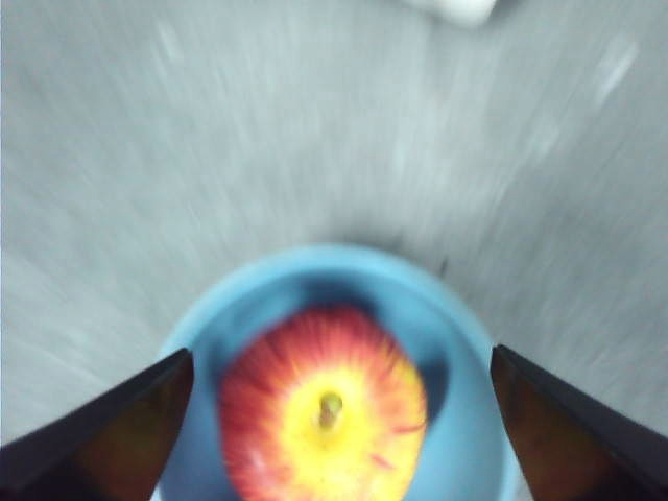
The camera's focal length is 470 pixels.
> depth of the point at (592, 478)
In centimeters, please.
8.1 centimeters.
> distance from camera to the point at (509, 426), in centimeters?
Roughly 11.1 centimeters from the viewpoint.
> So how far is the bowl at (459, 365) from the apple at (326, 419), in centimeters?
About 5.8 centimeters.
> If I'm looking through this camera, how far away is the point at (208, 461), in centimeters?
17.0 centimeters or so.
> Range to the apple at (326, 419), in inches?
It's 5.6 inches away.
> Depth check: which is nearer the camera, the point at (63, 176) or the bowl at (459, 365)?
The bowl at (459, 365) is closest.
